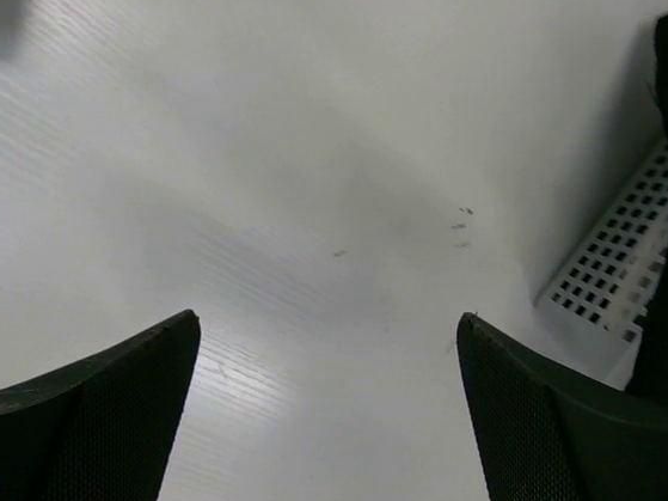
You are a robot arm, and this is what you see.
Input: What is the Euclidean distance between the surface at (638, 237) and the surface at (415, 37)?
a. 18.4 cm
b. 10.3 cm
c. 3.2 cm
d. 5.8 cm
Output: a
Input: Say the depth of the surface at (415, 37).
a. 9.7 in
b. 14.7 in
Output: a
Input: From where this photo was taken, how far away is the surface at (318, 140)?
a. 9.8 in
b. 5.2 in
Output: a
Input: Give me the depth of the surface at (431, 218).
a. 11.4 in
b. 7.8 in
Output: a
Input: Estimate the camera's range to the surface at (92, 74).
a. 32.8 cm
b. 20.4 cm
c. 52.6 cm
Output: b
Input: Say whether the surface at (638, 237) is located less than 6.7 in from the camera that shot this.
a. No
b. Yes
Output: a
